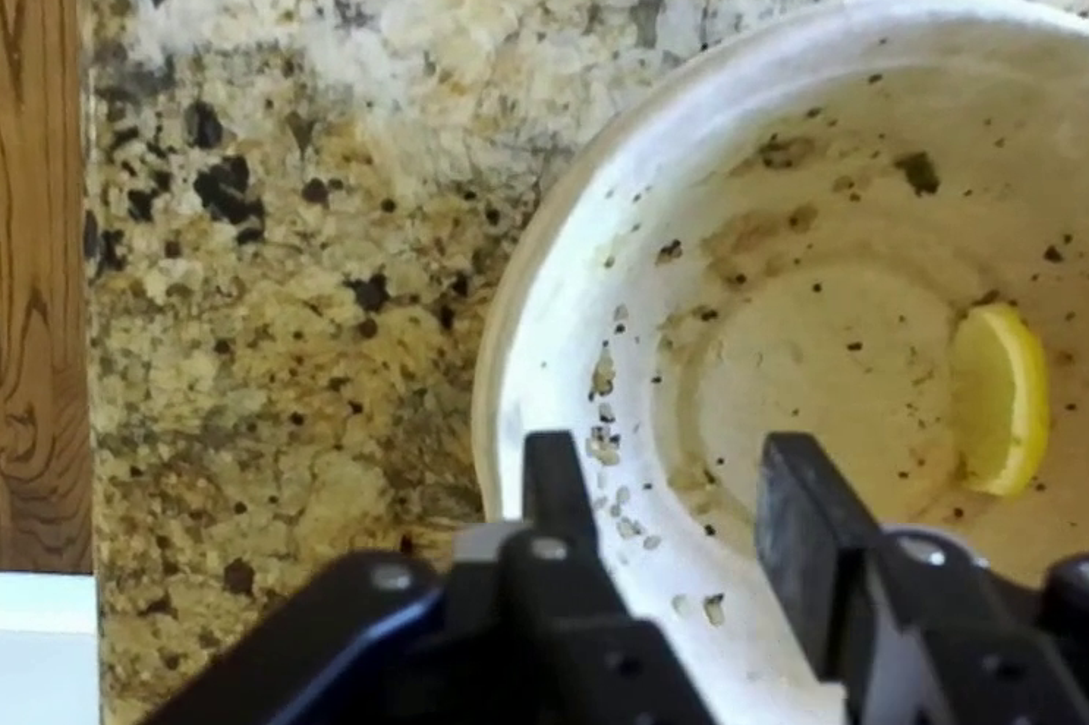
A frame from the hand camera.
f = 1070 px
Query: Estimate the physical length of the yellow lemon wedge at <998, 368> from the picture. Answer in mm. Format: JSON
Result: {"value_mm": 54}
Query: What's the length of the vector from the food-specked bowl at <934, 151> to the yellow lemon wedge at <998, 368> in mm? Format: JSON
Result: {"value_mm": 62}
